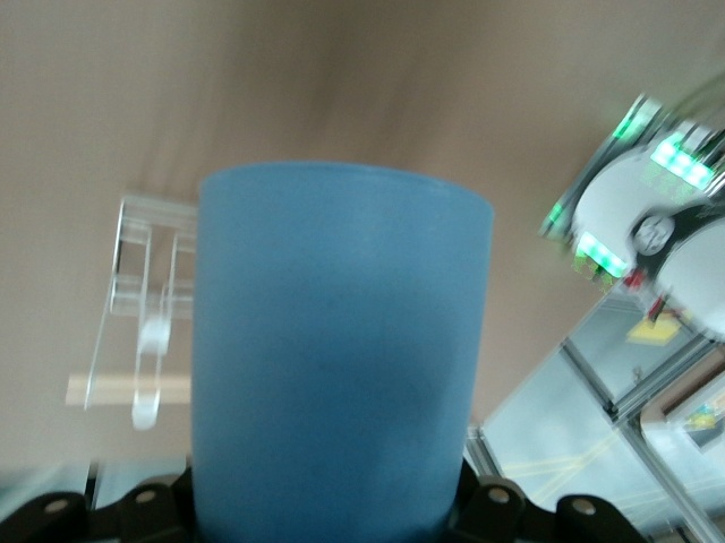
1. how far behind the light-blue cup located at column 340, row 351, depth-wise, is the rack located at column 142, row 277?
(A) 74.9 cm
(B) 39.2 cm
(B)
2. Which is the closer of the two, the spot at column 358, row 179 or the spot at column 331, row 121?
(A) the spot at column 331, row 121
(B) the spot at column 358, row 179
(B)
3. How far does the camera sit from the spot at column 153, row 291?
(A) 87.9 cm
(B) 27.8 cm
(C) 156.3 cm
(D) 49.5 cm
(D)
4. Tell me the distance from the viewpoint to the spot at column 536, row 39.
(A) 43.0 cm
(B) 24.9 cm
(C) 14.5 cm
(A)
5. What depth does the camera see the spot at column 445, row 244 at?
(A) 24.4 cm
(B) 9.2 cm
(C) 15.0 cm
(B)
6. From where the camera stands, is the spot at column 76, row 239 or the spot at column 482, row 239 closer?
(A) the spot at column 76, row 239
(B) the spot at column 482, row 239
(B)
